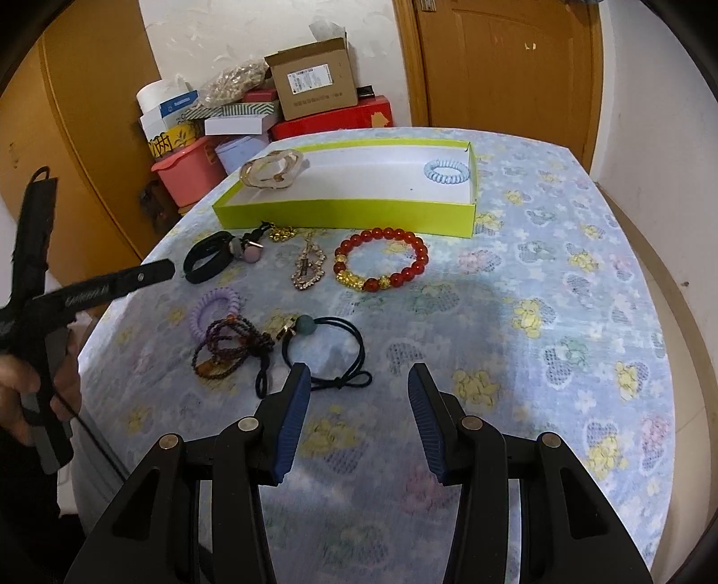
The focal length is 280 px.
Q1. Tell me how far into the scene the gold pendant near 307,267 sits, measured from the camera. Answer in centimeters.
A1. 21.7 centimeters

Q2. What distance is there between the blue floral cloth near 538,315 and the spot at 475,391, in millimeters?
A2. 72 millimeters

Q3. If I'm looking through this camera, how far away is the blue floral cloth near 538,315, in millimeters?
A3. 156 millimeters

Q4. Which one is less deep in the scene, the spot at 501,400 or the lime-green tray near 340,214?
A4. the spot at 501,400

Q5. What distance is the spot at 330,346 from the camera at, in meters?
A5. 0.172 meters

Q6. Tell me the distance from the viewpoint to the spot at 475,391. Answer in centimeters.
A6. 13.6 centimeters

